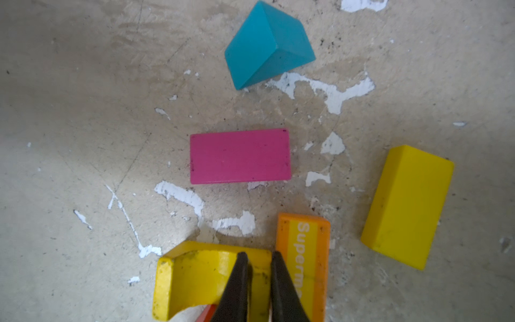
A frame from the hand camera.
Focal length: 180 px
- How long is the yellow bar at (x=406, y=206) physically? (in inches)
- 2.3 in
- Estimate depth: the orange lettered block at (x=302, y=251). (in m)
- 0.099 m
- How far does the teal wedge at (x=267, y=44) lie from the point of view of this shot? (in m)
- 0.100 m
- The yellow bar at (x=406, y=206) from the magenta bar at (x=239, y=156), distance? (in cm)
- 9.5 cm
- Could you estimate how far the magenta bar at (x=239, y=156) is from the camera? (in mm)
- 107 mm
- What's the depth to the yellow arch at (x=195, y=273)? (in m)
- 0.102 m
